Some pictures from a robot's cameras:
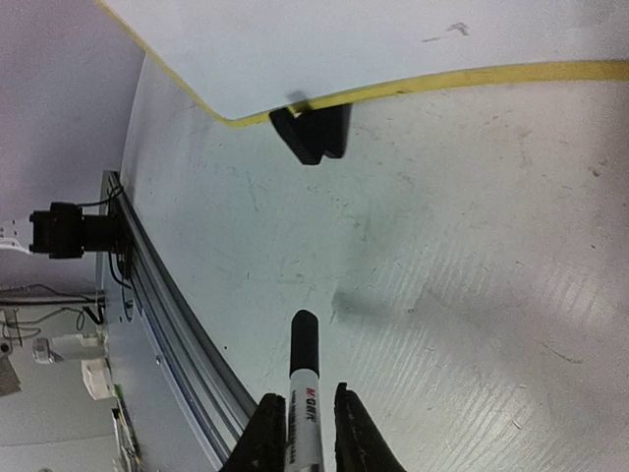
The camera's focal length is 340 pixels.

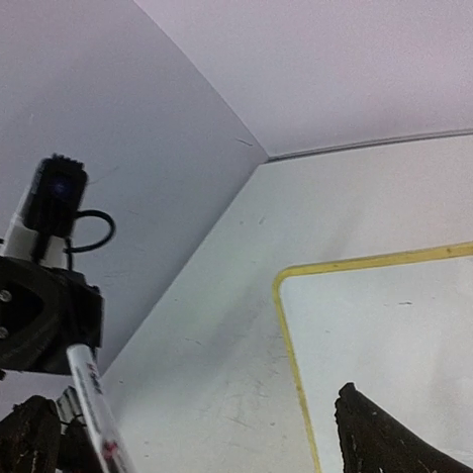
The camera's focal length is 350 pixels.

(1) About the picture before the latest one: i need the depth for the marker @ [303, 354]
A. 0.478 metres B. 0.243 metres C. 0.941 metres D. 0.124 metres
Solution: D.
